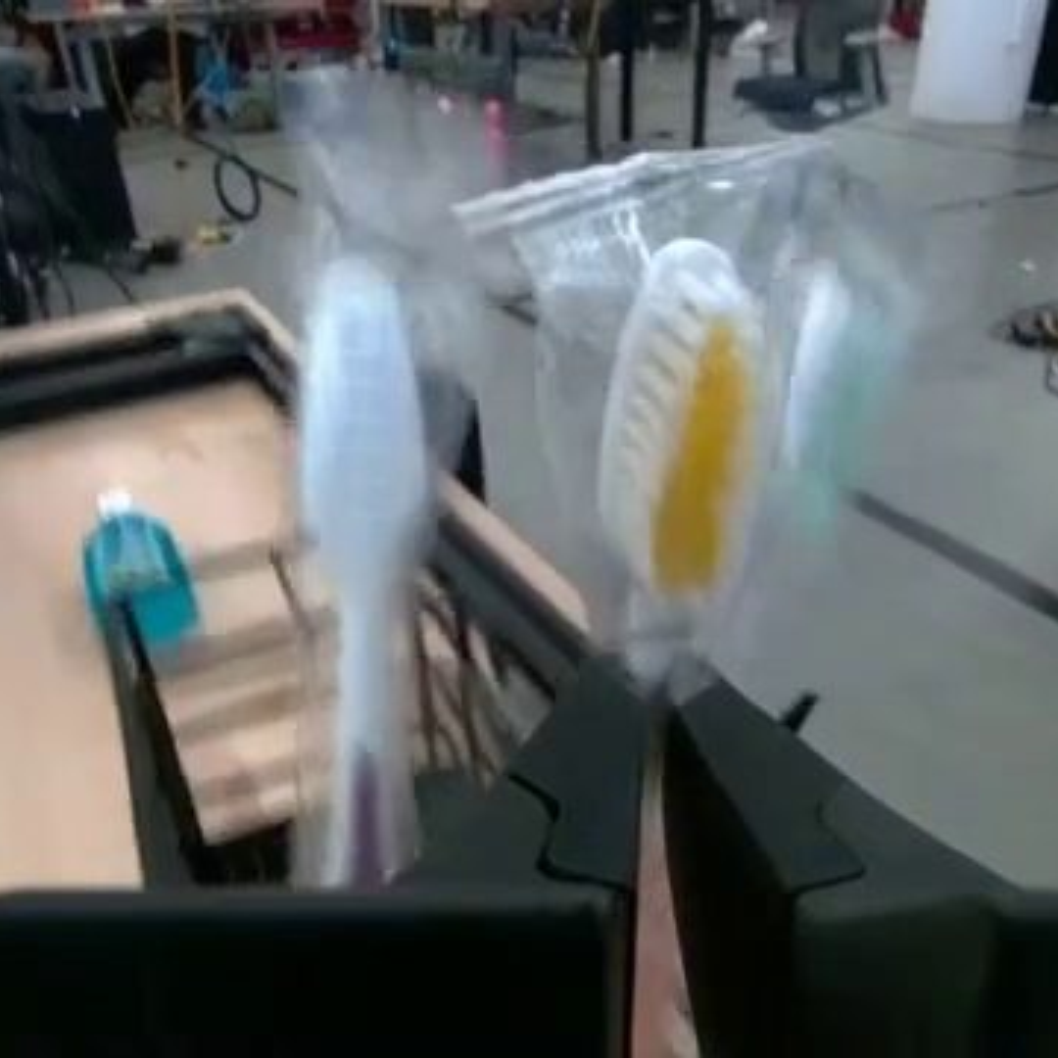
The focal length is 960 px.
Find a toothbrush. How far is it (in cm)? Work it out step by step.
Location: (689, 386)
Opposite edges: (600, 446), (755, 477)
Size in pixels = √((755 - 600)² + (477 - 446)²) = 158 px
Physical size ≈ 1.5 cm
Depth = focal length × physical size / size in pixels = 960 × 1.5 / 158 = 9.1 cm
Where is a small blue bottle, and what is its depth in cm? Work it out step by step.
Location: (133, 556)
Opposite edges: (89, 594), (178, 549)
Size in pixels = √((178 - 89)² + (594 - 549)²) = 100 px
Physical size ≈ 3.7 cm
Depth = focal length × physical size / size in pixels = 960 × 3.7 / 100 = 35.5 cm
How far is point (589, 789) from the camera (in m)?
0.072
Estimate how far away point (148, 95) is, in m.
4.969
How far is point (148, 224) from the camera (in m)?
3.886
